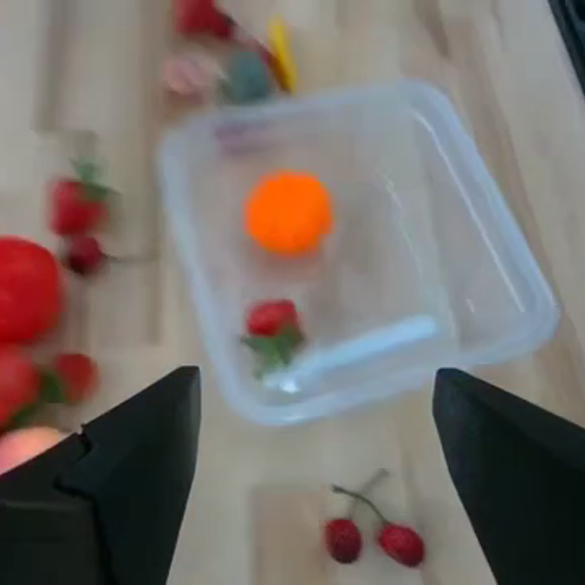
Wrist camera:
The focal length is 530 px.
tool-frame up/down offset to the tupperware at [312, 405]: 6.9cm down
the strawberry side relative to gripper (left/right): left
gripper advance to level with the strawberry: 16.6cm
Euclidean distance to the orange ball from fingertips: 20.0cm
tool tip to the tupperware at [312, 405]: 12.7cm
